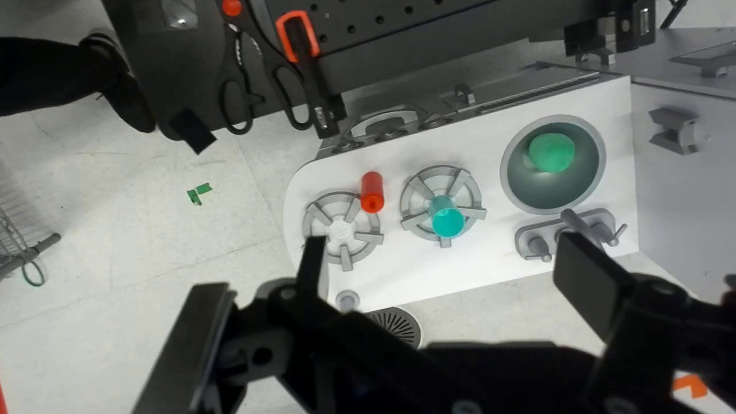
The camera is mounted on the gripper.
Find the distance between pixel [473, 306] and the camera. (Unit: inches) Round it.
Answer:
55
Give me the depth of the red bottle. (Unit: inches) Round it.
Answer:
25
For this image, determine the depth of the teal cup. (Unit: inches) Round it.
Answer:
25
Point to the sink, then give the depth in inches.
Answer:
[601, 166], 27 inches
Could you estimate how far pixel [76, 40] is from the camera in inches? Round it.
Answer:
41
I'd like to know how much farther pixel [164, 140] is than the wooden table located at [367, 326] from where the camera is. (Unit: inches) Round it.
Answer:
Not in this picture.
